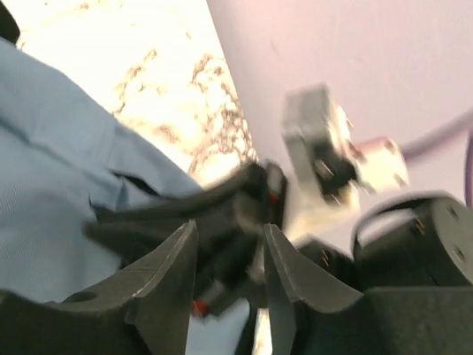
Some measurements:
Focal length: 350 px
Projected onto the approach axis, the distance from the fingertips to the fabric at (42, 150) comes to 0.090 metres.
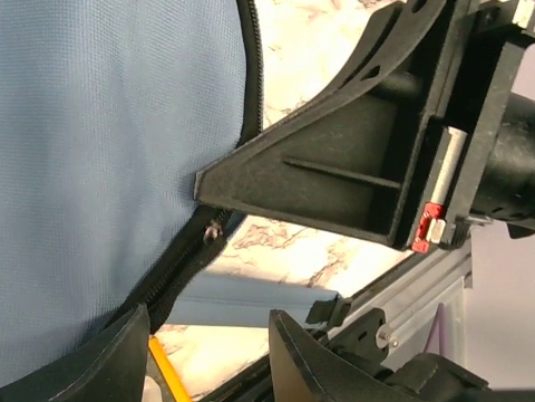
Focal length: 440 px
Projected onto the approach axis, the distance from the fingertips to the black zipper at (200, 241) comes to 0.039 metres.
